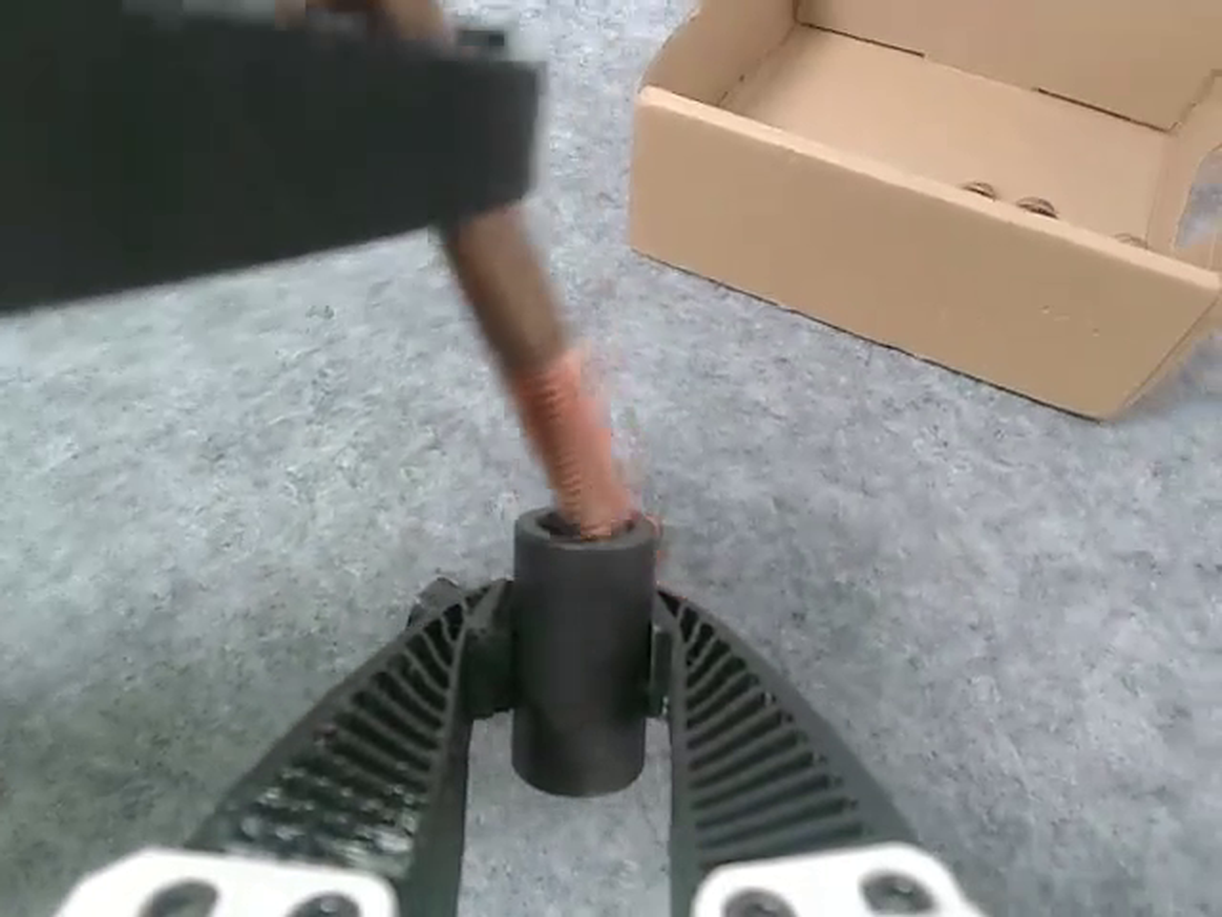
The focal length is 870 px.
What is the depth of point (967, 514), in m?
0.277
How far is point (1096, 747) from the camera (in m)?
0.238
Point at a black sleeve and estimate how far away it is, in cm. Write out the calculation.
Position in the image: (577, 652)
Endpoints: (512, 652), (652, 652)
Size in the image = 652 - 512 = 140 px
True size ~ 1.9 cm
Depth = focal length * true size / size in the image = 870 * 1.9 / 140 = 11.8 cm
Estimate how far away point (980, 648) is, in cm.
25.2
